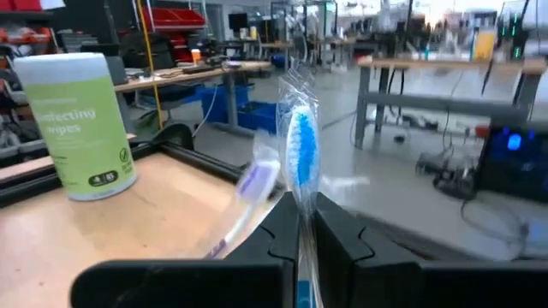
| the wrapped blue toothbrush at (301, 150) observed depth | 0.1 m. |
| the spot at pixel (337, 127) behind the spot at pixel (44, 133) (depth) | 2.9 m. |
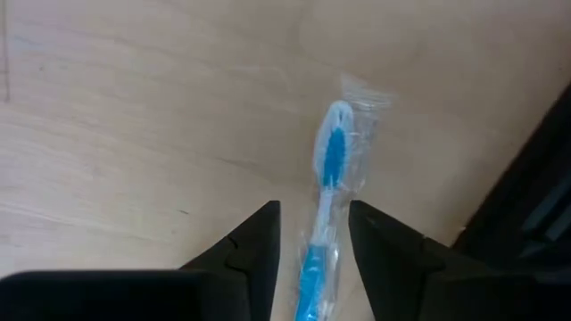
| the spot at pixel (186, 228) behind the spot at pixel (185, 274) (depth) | 0.1 m. |
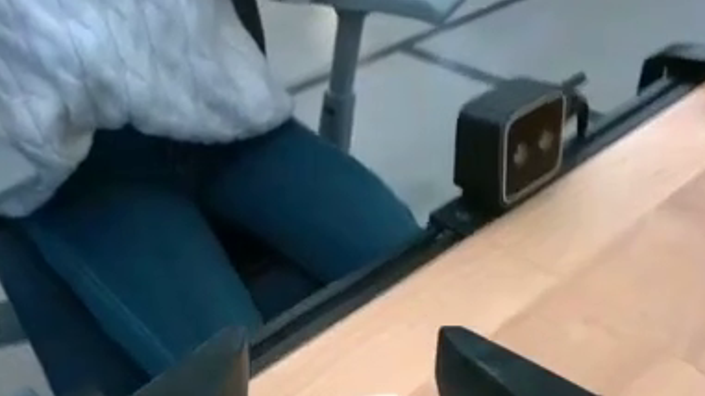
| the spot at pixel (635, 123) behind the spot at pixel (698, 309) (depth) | 0.1 m. |
